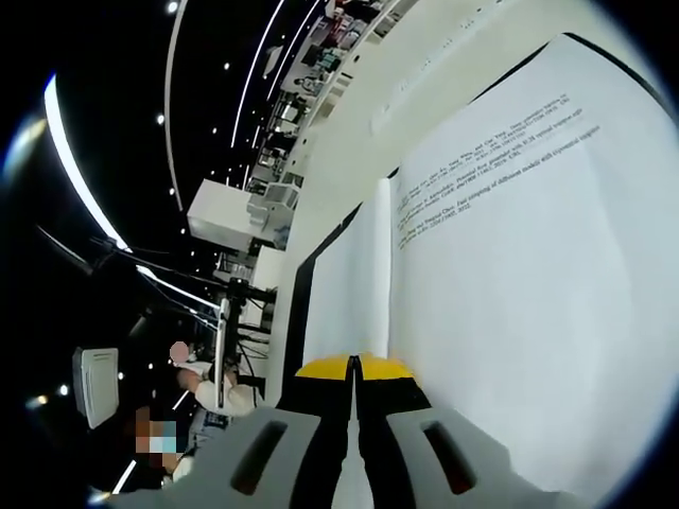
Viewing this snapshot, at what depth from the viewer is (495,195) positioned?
7.9cm

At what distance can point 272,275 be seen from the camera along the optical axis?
192.0 centimetres

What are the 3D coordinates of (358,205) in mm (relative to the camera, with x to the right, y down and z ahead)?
(10, -59, 240)

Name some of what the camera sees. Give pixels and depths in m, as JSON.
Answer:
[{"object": "blank white page", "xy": [345, 287], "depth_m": 0.200}]

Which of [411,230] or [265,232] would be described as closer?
[411,230]

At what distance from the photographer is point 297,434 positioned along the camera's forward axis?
0.047 meters

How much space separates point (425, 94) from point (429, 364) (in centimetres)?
23.2

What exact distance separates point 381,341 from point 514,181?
0.109 m

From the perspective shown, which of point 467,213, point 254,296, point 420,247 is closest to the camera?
point 467,213

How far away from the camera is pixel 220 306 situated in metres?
0.446

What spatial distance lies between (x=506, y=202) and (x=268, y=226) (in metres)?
4.113

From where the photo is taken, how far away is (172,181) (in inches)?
110.23

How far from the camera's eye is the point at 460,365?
74mm

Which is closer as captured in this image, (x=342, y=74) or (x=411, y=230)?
(x=411, y=230)

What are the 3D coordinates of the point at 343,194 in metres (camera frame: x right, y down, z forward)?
(-0.007, -0.089, 0.300)

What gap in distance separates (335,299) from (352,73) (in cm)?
221.8

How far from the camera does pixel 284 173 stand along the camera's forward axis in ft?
9.800

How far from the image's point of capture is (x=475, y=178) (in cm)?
9.1
